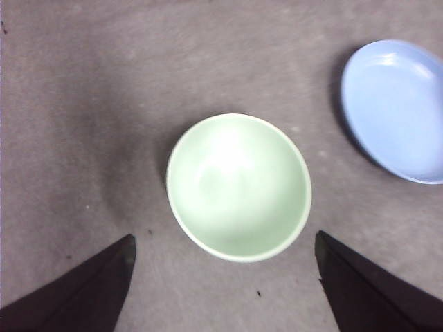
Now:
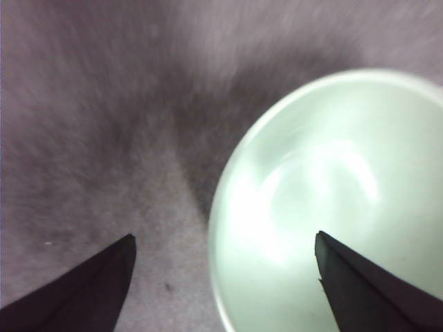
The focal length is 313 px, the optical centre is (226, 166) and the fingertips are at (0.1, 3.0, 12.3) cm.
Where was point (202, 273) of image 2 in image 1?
[168, 225]
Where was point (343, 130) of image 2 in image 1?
[235, 145]
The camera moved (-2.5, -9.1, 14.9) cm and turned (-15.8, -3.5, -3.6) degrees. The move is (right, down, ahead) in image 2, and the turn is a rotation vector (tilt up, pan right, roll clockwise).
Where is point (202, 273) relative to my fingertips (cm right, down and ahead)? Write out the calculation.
In image 1: (168, 225)
Lens distortion: small
Without the rotation = (168, 225) rotated by (15.8, 3.5, 3.6) degrees = (187, 135)
Parallax in y = 135 − 273 = -138 px
Pixels from centre = 135 − 166 = -31 px
Depth = (focal length × move down − pixels from centre × move ahead) ÷ parallax = (313 × (-9.1) − (-31) × 14.9) ÷ (-138) = (-2848.3 − (-461.9)) ÷ (-138) = -2386.4 ÷ (-138) = 17.3 cm
Right of the camera = (x − centre x) × depth ÷ focal length = (202 − 226) × 17.3 ÷ 313 = -1.3 cm
Down from the camera = (y − centre y) × depth ÷ focal length = (273 − 166) × 17.3 ÷ 313 = 5.9 cm
Offset = (right, down, depth) − fingertips = (-1.3, 5.9, 17.3) − (0.1, 3.0, 12.3) = (-1.4, 2.9, 5.0) cm
Would the fingertips close on that exact spot? no
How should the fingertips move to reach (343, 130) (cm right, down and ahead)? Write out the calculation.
In image 1: (235, 145)
Lens distortion: small
Without the rotation = (235, 145) rotated by (15.8, 3.5, 3.6) degrees = (260, 55)
Parallax in x = 260 − 343 = -83 px
Pixels from centre = 260 − 226 = 34 px
Depth = (focal length × move right − pixels from centre × move ahead) ÷ parallax = (313 × (-2.5) − 34 × 14.9) ÷ (-83) = (-782.5 − 506.6) ÷ (-83) = -1289.1 ÷ (-83) = 15.5 cm
Right of the camera = (x − centre x) × depth ÷ focal length = (343 − 226) × 15.5 ÷ 313 = 5.8 cm
Down from the camera = (y − centre y) × depth ÷ focal length = (130 − 166) × 15.5 ÷ 313 = -1.8 cm
Offset = (right, down, depth) − fingertips = (5.8, -1.8, 15.5) − (0.1, 3.0, 12.3) = (5.7, -4.8, 3.2) cm
Would the fingertips close on that exact spot? no
